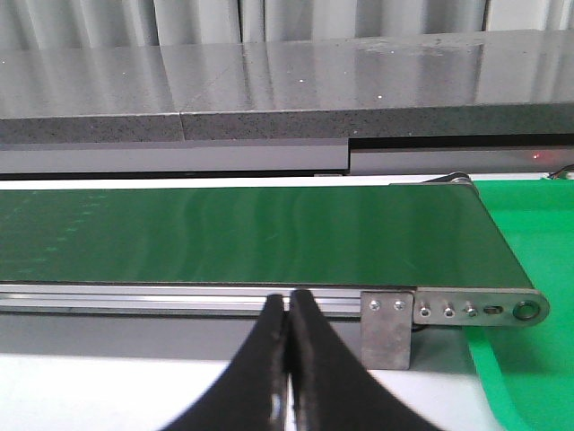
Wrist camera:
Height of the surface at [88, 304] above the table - 0.055 m.
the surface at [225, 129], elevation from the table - 0.074 m.
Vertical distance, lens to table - 0.257 m.
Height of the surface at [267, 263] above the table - 0.070 m.
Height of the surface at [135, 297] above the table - 0.060 m.
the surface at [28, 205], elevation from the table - 0.072 m.
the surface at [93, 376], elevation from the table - 0.000 m.
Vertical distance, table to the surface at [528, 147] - 0.031 m.
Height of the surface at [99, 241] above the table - 0.071 m.
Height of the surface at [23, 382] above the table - 0.000 m.
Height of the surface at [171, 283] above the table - 0.070 m.
